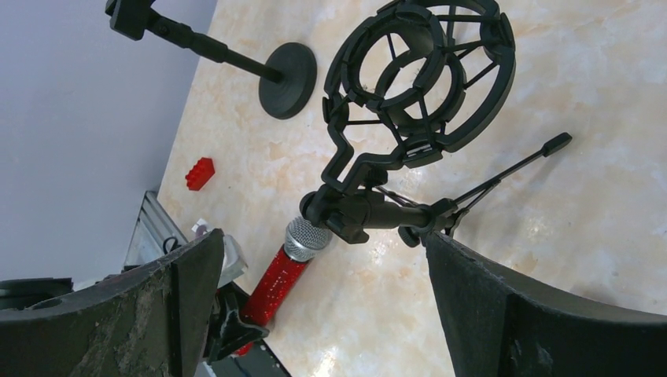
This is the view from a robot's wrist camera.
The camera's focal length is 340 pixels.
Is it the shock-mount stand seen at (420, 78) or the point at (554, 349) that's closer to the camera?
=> The point at (554, 349), by the look of it.
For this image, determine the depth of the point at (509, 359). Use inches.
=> That's 3.2 inches.
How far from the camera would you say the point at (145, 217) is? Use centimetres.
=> Its depth is about 77.3 centimetres.
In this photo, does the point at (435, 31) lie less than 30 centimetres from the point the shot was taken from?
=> Yes
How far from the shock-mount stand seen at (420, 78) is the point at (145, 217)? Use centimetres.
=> Estimated: 78.9 centimetres.
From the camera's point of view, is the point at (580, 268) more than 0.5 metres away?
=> No
